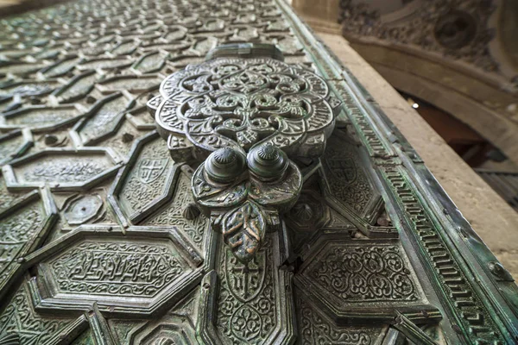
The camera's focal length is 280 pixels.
larger in reality the hexagonal metal panel at pixel (116,270) or the circular rosette medallion	The circular rosette medallion.
the round rivet at pixel (224,165) span across	5.1 centimetres.
the ornate door knocker physical width	25.8 centimetres.
the engraved leaf motif breadth	6.8 centimetres.
the engraved leaf motif z-depth	31.5 centimetres.
